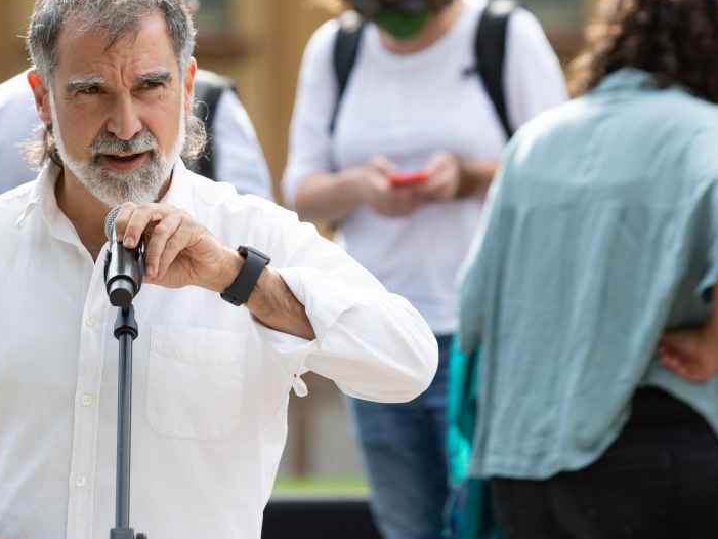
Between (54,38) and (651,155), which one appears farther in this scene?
(651,155)

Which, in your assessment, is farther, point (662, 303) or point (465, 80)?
point (465, 80)

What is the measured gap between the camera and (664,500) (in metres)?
8.93

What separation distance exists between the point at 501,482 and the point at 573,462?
0.39 m

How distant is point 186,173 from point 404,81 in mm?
4705

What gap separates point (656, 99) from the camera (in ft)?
30.3

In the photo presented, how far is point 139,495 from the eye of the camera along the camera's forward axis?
6.41 metres

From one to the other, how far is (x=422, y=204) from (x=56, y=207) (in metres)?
4.50

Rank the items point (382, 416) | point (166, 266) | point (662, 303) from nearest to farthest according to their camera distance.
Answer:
point (166, 266) → point (662, 303) → point (382, 416)

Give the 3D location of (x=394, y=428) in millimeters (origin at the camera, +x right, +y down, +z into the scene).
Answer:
(75, 332, 10865)

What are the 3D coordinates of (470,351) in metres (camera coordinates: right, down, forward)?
(0.21, 0.15, 9.74)

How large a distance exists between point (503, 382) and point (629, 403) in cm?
41

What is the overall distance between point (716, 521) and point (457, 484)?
124 centimetres

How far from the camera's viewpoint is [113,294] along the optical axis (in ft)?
19.6

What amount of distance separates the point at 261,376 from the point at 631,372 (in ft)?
8.38

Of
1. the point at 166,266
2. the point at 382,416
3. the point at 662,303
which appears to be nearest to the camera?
the point at 166,266

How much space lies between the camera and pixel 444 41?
1141cm

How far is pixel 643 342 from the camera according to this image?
29.5 feet

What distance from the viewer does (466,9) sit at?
11.5 meters

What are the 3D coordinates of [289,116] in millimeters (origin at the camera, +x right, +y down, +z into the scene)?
(-397, -875, 29697)

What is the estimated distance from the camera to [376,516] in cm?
1110

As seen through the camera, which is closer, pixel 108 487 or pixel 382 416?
pixel 108 487

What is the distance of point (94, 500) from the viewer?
21.1 feet
